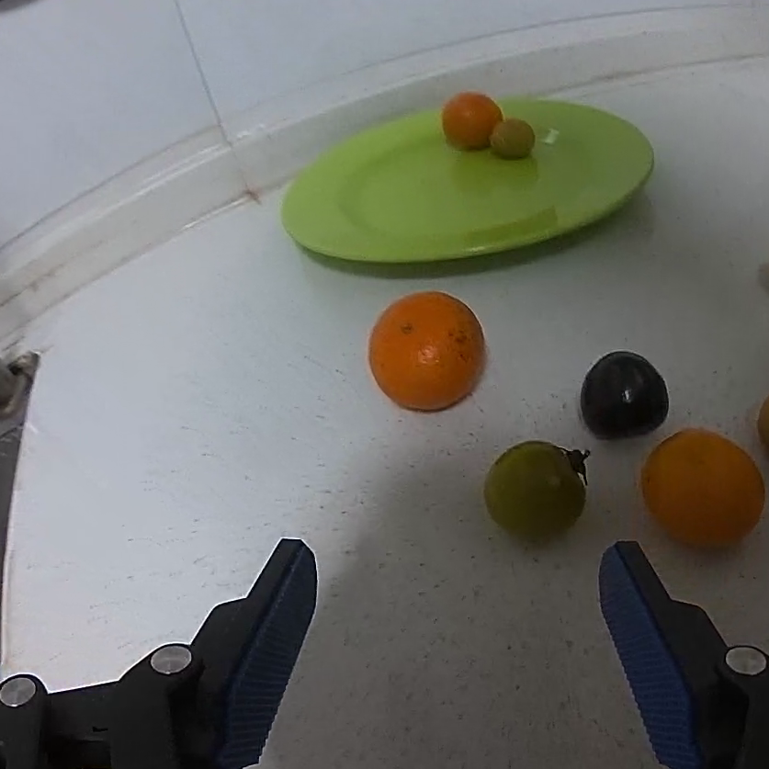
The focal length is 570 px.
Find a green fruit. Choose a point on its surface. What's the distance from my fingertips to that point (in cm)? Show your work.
Where the fingertips would meet: pixel (456, 552), depth ≈ 13.1 cm
Green fruit: pixel (537, 480), depth ≈ 14.6 cm
Ahead = object depth − fingertip depth = 14.6 − 13.1 = 1.5 cm
Right of the fingertips ≈ 2.1 cm
Down from the fingertips ≈ -1.5 cm
Total distance = √(ahead² + right² + down²) = √(1.5² + 2.1² + (-1.5)²) = 3.0 cm
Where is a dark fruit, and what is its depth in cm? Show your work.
Pixel: (624, 393)
Edges: (617, 352), (629, 436)
Apparent size = √((629 − 617)² + (436 − 352)²) = 85 px
True size ≈ 2.6 cm
Depth = focal length × true size / apparent size = 570 × 2.6 / 85 = 17.4 cm
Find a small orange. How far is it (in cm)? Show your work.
Pixel: (424, 352)
Edges: (427, 291), (427, 410)
Apparent size = 410 − 291 = 119 px
True size ≈ 4.1 cm
Depth = focal length × true size / apparent size = 570 × 4.1 / 119 = 19.6 cm
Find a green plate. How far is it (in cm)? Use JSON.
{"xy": [389, 195], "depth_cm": 32.0}
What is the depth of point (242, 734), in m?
0.068
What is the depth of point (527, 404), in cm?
19.5
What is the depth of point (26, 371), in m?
0.295
